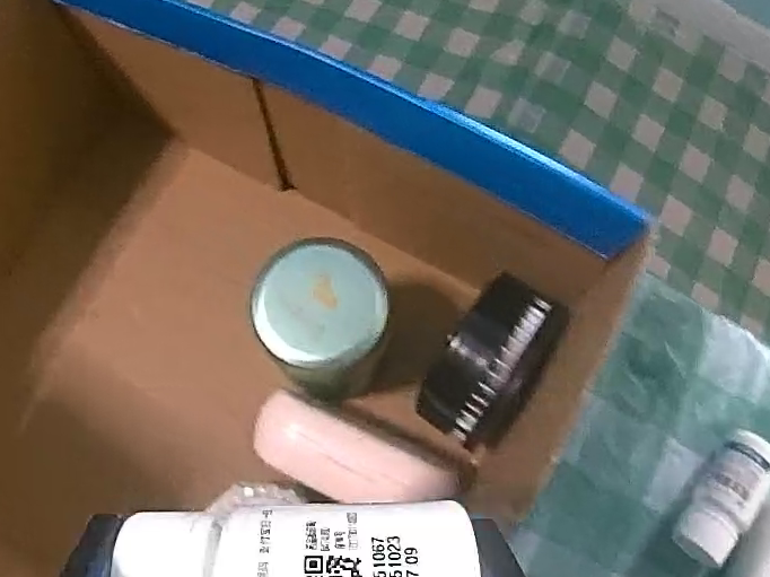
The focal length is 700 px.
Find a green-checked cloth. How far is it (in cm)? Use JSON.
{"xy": [751, 159], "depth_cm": 59.4}
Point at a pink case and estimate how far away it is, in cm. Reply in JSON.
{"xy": [333, 453], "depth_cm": 22.6}
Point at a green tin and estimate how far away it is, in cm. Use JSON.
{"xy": [322, 312], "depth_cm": 21.0}
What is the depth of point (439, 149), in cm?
18.1
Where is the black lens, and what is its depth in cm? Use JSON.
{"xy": [497, 357], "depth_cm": 20.5}
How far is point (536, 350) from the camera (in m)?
0.205
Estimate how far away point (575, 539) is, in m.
0.245
